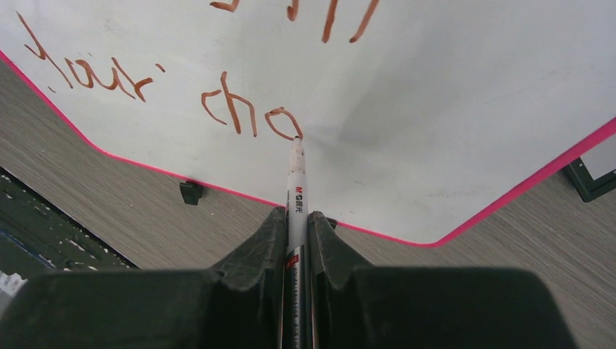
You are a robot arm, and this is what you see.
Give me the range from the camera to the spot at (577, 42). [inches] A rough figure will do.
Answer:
I'd estimate 4 in.
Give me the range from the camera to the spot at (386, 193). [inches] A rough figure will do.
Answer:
I'd estimate 9 in.
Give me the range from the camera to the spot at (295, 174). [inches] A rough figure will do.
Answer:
I'd estimate 6 in.
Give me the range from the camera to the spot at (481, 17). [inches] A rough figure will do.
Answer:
I'd estimate 4 in.
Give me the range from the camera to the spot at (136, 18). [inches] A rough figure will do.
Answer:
I'd estimate 6 in.
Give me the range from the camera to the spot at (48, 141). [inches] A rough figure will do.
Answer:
I'd estimate 14 in.
